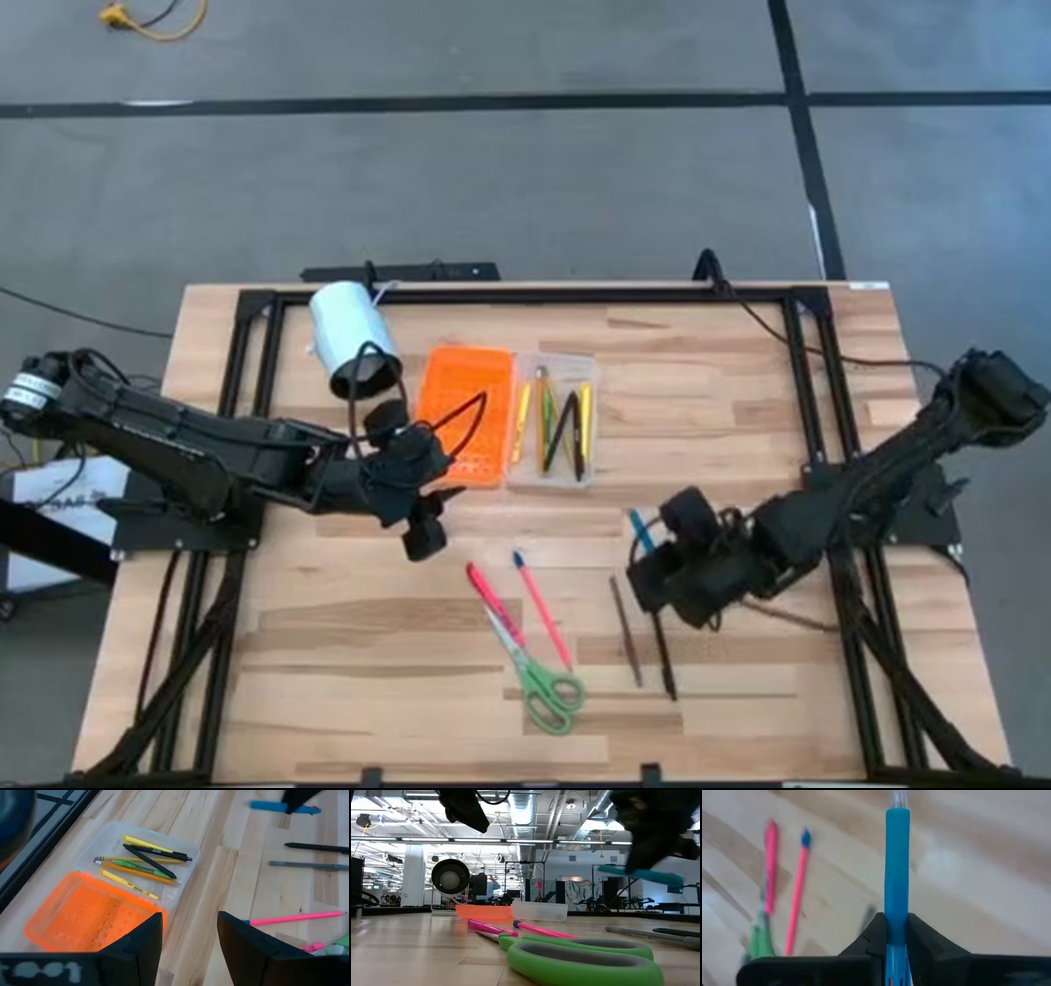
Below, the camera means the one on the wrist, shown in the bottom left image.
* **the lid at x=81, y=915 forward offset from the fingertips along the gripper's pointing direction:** 187mm
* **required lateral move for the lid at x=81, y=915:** left
